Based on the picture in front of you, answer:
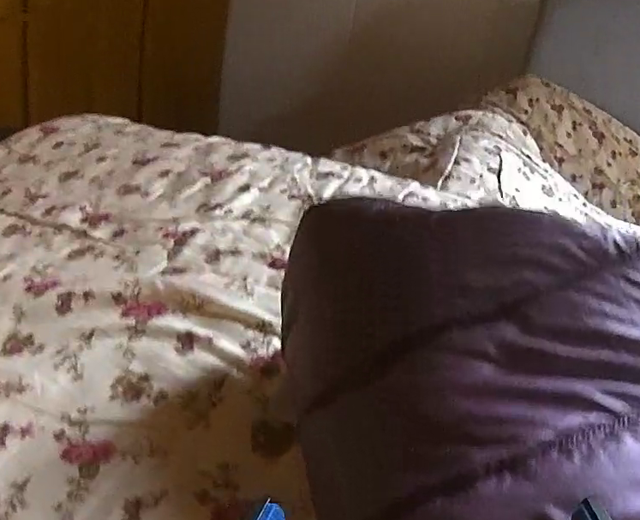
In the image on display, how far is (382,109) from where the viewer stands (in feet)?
4.948

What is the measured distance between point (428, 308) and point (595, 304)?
0.218 feet

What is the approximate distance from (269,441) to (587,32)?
1.053 m

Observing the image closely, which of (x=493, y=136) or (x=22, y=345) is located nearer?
(x=22, y=345)

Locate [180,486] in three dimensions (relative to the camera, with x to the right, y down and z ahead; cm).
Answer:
(-6.9, 10.0, 22.4)

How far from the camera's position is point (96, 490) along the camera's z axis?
0.717ft

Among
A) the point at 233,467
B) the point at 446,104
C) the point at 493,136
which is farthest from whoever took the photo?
the point at 446,104

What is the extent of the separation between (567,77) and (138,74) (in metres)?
1.059

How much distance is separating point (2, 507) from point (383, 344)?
19.7cm

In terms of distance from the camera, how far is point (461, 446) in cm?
15.1

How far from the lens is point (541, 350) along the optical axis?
17.6 cm

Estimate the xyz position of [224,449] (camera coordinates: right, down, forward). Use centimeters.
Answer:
(-4.9, 9.0, 24.6)

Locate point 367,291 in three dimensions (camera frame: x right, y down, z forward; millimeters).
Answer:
(20, 13, 225)

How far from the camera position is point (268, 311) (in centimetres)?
33.8

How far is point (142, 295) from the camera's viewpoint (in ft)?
1.156

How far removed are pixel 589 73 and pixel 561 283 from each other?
3.137 ft

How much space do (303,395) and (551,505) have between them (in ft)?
0.407

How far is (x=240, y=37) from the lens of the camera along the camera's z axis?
5.303ft

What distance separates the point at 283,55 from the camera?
1.580 meters

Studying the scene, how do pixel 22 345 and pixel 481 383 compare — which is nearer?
pixel 481 383

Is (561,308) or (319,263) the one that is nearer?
(561,308)

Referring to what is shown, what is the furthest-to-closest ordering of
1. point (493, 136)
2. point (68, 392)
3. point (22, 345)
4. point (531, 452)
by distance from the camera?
point (493, 136), point (22, 345), point (68, 392), point (531, 452)

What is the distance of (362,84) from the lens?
1.505 metres
